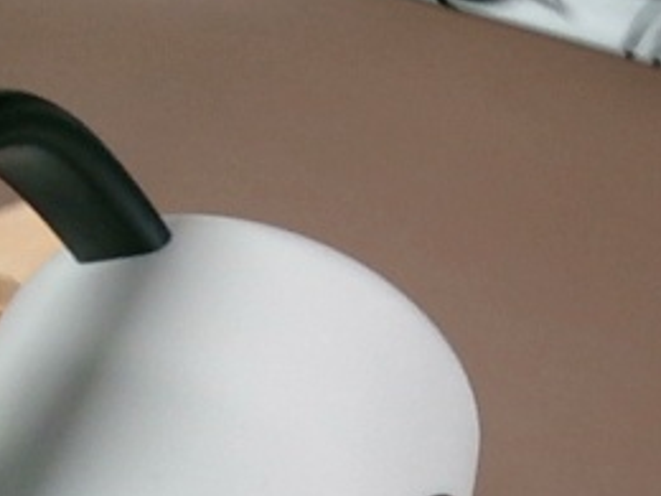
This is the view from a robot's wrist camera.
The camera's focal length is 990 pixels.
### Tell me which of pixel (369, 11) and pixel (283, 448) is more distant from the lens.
pixel (369, 11)

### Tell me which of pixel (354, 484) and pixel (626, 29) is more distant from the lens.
pixel (626, 29)

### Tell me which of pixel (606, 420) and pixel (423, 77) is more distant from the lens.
pixel (423, 77)

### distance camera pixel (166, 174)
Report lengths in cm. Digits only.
55.8

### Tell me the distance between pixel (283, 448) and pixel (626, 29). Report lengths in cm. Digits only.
48.1

